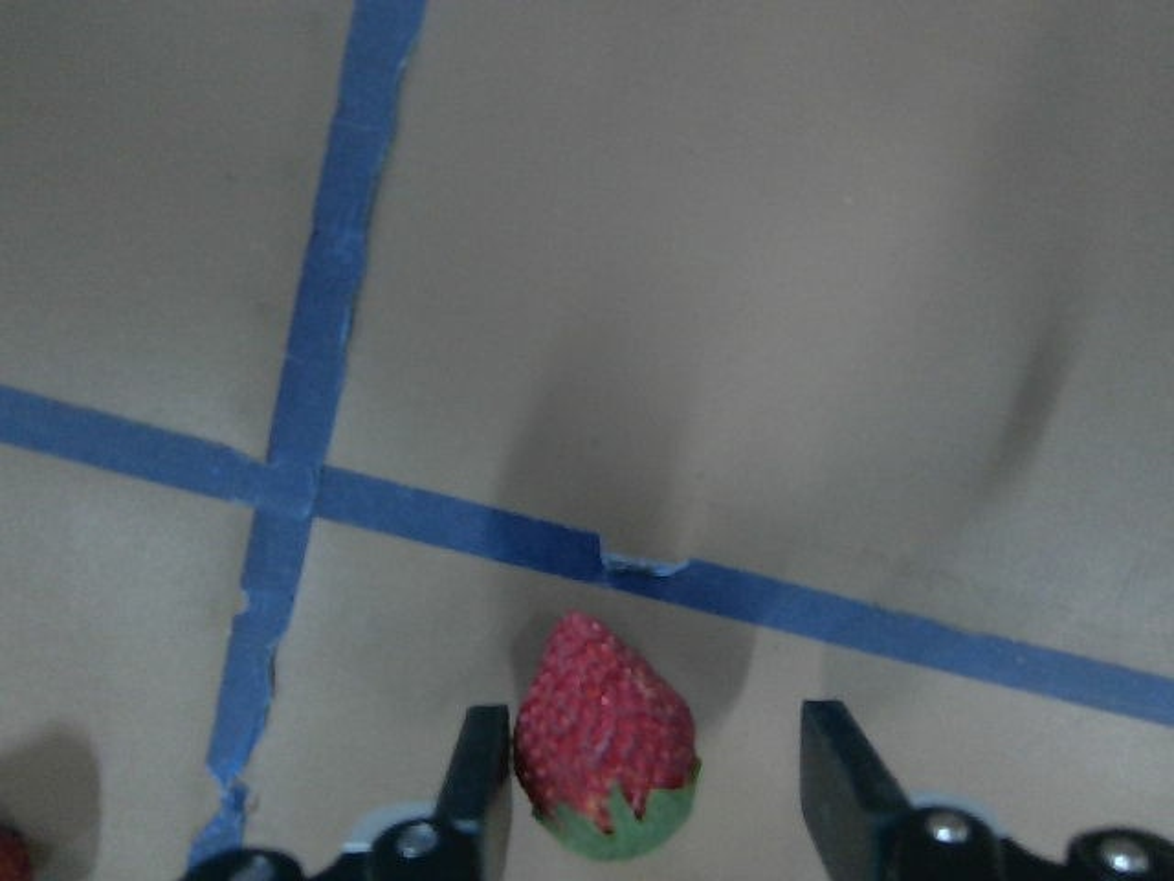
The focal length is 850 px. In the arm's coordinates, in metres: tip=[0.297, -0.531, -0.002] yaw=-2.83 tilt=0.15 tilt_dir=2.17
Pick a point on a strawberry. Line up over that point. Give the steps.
Strawberry: at (606, 757)
Spot straight below the gripper: (654, 750)
Offset right in the image ≈ -0.010 m
Offset up in the image ≈ 0.017 m
Image right, in the arm's axes = (cos(yaw), sin(yaw)) = (cos(-2.83), sin(-2.83)) = (-0.952, -0.307)
Image up, in the arm's axes = (-sin(yaw), cos(yaw)) = (0.307, -0.952)
Move = offset right * image right + offset up * image up = -0.010 * (-0.952, -0.307) + 0.017 * (0.307, -0.952) = (0.015, -0.013) m
New position = tip + move = (0.297, -0.531) + (0.015, -0.013) = (0.312, -0.544) m
Distance to move = sqrt(0.015^2 + (-0.013)^2) = 0.01985 m
Lined up before moving (within 0.02 m)? 0.01985 < 0.02, so yes
